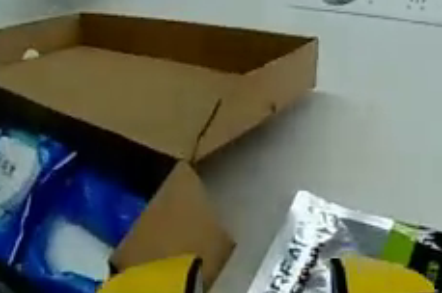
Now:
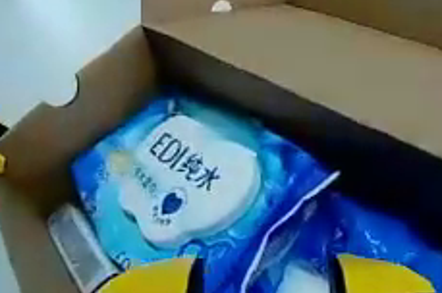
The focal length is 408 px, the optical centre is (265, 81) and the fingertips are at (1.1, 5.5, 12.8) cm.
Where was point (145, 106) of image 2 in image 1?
out of view
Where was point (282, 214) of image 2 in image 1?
[40, 181]
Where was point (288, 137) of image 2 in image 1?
[54, 137]
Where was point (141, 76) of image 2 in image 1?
out of view
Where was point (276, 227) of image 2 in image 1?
[37, 189]
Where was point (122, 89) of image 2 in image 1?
out of view
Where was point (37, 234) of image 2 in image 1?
out of view
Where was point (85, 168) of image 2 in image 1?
out of view
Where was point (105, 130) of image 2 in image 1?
out of view
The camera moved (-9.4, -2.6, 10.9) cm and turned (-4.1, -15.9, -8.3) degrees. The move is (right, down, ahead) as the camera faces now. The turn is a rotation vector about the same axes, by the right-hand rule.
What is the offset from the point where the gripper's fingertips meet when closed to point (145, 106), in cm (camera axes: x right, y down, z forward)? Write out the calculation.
Same point in image 1: out of view, so can't triangulate
Depth by eye ~ 29.9 cm
Right of the camera ~ -9.1 cm
Down from the camera ~ 1.9 cm
Offset = (right, down, depth) - fingertips = (-9.1, 1.9, 29.9) - (1.1, 5.5, 12.8) = (-10.2, -3.6, 17.1) cm
Between the fingers? no
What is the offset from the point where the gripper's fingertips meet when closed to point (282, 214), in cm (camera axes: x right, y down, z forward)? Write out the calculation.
Same point in image 1: (40, 181)
Lens distortion: too large to triangulate
Depth by eye ~ 17.1 cm
Right of the camera ~ 0.8 cm
Down from the camera ~ 5.8 cm
Offset = (right, down, depth) - fingertips = (0.8, 5.8, 17.1) - (1.1, 5.5, 12.8) = (-0.3, 0.3, 4.3) cm
Between the fingers? no
